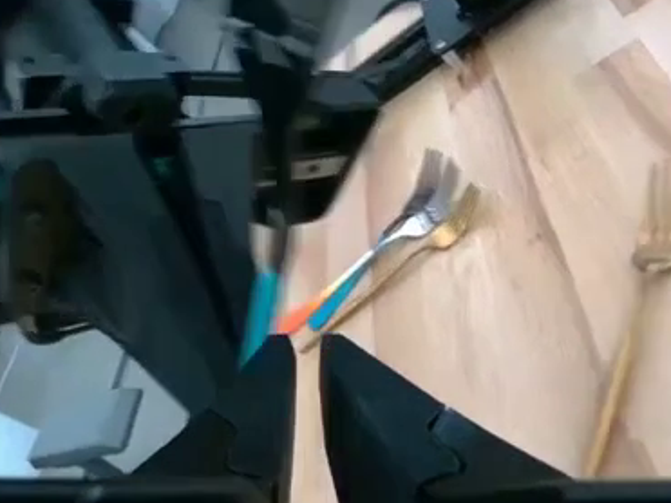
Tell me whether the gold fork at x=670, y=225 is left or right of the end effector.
right
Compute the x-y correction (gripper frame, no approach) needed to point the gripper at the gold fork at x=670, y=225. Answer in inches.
right 8.1 and down 1.5
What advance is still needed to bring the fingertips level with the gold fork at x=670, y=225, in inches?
7.7
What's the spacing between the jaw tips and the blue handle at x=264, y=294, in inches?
1.2
